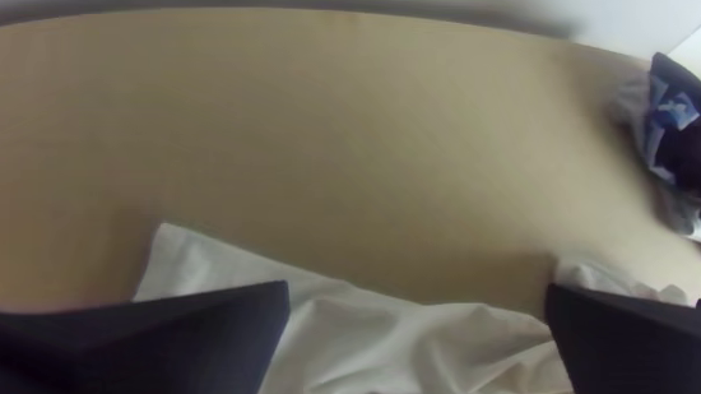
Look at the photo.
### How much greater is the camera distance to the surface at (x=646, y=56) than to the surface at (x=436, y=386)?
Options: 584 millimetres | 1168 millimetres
584 millimetres

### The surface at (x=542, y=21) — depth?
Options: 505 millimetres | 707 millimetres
707 millimetres

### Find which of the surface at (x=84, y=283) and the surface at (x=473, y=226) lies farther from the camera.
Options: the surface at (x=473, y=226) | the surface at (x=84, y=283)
the surface at (x=473, y=226)

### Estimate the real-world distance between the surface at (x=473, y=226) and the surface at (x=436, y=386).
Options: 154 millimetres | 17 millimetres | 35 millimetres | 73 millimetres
154 millimetres

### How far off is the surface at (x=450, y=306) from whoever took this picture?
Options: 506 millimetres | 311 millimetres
311 millimetres

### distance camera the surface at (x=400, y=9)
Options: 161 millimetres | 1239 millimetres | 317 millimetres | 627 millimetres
627 millimetres

